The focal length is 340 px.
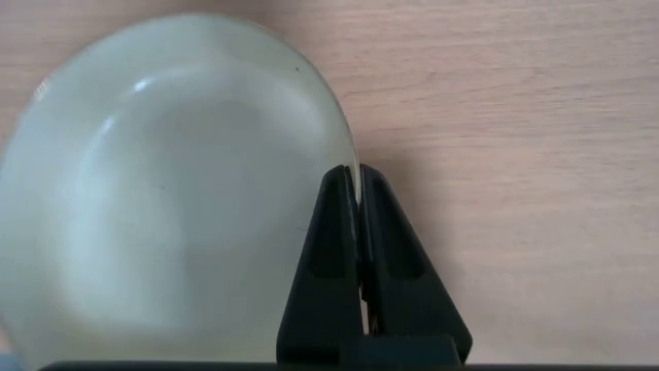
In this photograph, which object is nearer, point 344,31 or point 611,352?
point 611,352

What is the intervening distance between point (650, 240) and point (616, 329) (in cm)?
4.0

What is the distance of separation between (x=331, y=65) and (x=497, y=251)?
0.398 feet

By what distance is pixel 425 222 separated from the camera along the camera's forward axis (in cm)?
15.2

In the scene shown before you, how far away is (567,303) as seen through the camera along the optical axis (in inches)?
5.44

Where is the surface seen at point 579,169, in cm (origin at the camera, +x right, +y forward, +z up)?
(11.4, 15.1, 0.7)

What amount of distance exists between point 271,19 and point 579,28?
16.1 centimetres

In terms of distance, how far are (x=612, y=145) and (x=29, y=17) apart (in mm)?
330

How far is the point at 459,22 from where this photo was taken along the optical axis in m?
0.176

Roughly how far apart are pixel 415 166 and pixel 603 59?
0.351 ft

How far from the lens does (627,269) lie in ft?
0.455

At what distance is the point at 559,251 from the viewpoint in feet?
0.470

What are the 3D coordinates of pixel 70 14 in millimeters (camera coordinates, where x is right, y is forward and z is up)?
(-157, 206, 104)

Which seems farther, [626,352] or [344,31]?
[344,31]

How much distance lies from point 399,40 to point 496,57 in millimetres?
50

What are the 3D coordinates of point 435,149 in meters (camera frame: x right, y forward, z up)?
(0.051, 0.160, 0.016)

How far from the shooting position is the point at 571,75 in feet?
0.534

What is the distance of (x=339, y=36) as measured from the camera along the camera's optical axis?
182 mm

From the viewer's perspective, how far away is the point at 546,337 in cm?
13.6

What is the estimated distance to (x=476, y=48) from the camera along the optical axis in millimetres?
171
